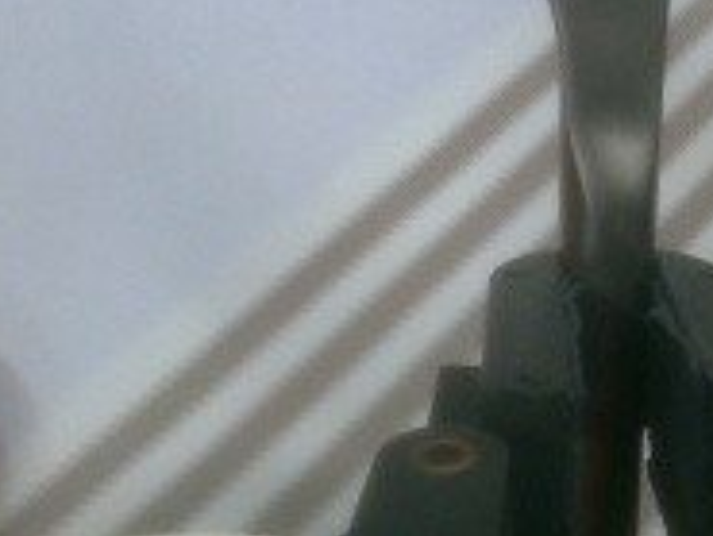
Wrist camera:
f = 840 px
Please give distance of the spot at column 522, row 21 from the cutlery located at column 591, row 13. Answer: About 8.5 inches.
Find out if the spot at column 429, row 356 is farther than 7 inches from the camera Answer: Yes.
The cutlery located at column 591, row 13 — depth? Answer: About 3.1 inches.
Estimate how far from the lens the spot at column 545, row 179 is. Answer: About 10.4 inches.
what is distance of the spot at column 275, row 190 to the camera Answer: About 10.7 inches.
